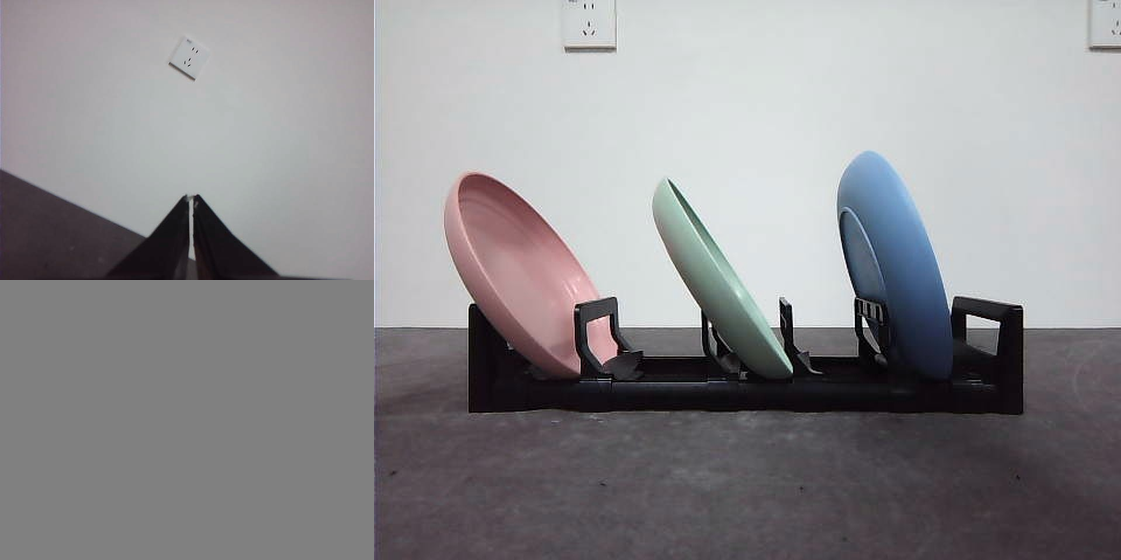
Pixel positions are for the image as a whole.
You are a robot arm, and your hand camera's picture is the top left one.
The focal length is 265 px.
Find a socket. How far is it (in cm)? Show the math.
Location: (190, 57)
Edge pixels: (174, 49), (202, 66)
Apparent size = √((202 - 174)² + (66 - 49)²) = 33 px
True size ≈ 9.0 cm
Depth = focal length × true size / apparent size = 265 × 9.0 / 33 = 72.3 cm
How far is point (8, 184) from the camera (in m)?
0.636
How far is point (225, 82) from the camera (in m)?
0.757
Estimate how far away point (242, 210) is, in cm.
81.6
